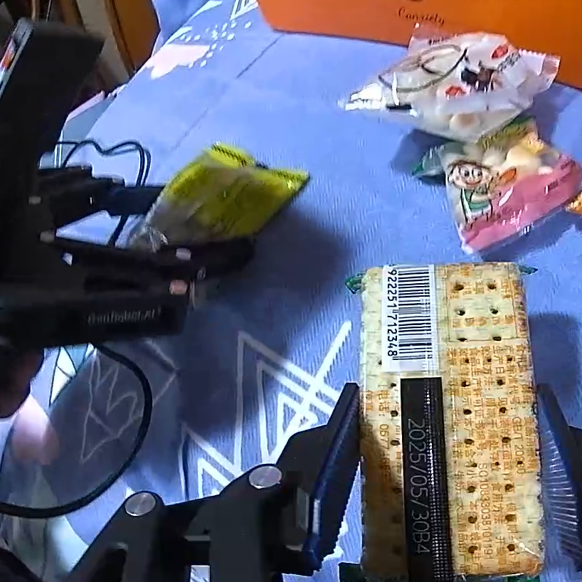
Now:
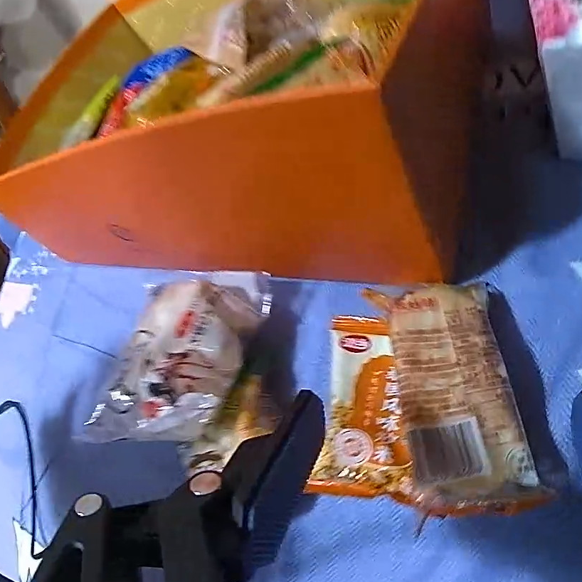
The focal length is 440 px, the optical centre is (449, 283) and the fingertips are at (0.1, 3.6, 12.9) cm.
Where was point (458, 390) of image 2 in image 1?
out of view
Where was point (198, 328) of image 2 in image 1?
[509, 59]
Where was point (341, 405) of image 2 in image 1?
out of view
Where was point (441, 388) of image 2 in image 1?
out of view
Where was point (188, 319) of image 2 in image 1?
[502, 49]
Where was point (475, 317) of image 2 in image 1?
out of view
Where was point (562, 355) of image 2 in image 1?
out of view
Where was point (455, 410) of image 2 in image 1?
out of view
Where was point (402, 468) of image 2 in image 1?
out of view
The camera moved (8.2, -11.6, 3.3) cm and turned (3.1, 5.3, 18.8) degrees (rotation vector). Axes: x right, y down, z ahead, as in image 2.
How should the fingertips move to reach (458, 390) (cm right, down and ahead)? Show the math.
In image 1: out of view, so can't triangulate
Estimated depth ≈ 14.6 cm
Right of the camera = (x - centre x) · depth / focal length = (458 - 449) · 14.6 / 440 = 0.3 cm
Down from the camera = (y - centre y) · depth / focal length = (390 - 283) · 14.6 / 440 = 3.6 cm
From the fingertips = (right, down, depth) - fingertips = (0.3, 3.6, 14.6) - (0.1, 3.6, 12.9) = (0.2, 0.0, 1.7) cm
Between the fingers? no
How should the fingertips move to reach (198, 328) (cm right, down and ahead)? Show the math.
In image 1: (509, 59)
Lens distortion: too large to triangulate
Estimated depth ≈ 15.8 cm
Right of the camera ≈ -10.2 cm
Down from the camera ≈ 1.8 cm
From the fingertips = (right, down, depth) - fingertips = (-10.2, 1.8, 15.8) - (0.1, 3.6, 12.9) = (-10.3, -1.8, 2.9) cm
Between the fingers? no
